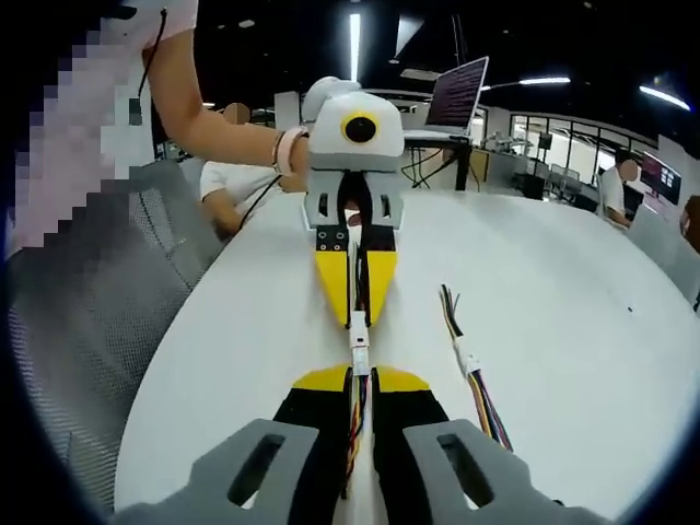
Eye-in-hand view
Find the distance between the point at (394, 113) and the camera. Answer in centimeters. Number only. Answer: 13.7
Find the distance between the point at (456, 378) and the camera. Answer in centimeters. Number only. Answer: 13.8
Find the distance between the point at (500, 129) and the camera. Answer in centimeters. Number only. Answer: 423.8
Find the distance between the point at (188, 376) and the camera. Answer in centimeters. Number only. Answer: 13.1
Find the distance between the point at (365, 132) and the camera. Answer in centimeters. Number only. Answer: 14.2
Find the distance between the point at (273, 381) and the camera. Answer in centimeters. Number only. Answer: 14.0
